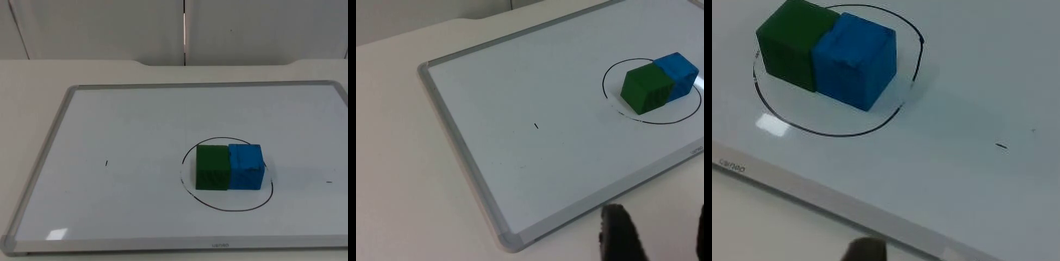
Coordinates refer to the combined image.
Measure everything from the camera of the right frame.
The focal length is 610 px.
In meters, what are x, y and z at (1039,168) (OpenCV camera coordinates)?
(0.117, 0.029, 0.461)

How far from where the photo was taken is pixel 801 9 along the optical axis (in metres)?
0.504

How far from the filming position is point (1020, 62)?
0.533 meters

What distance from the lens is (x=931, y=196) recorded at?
0.449 m

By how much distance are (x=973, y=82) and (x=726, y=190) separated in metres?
0.218

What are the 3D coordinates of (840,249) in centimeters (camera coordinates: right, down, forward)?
(-3.1, 8.2, 42.8)

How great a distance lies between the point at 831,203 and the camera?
1.470ft

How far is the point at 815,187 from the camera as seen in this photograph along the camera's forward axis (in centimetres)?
45.7

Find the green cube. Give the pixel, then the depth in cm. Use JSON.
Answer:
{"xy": [794, 40], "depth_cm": 48.2}

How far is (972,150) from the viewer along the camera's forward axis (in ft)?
1.554

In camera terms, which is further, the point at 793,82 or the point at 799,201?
the point at 793,82

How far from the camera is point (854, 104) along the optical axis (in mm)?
497

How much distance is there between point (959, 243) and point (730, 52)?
0.885ft

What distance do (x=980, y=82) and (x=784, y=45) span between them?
166 mm

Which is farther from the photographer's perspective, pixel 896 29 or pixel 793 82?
pixel 896 29

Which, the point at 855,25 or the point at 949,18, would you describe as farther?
the point at 949,18

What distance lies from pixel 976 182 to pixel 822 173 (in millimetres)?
116

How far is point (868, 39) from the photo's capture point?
0.479 metres
